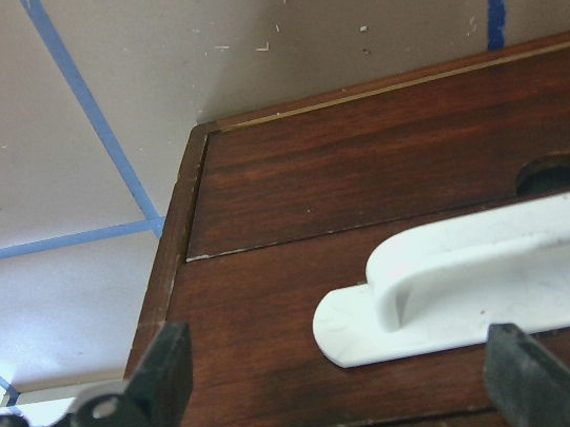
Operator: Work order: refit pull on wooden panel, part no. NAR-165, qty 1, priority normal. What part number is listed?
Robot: The part number listed is NAR-165.
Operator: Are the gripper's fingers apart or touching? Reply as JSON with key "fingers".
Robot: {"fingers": "apart"}
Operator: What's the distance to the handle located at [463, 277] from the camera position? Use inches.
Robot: 6.2 inches from the camera.
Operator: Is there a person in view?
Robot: No, nobody is visible.
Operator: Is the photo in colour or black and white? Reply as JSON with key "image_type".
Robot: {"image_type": "colour"}
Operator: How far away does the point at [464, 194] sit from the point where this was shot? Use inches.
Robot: It's roughly 8.0 inches from the lens.
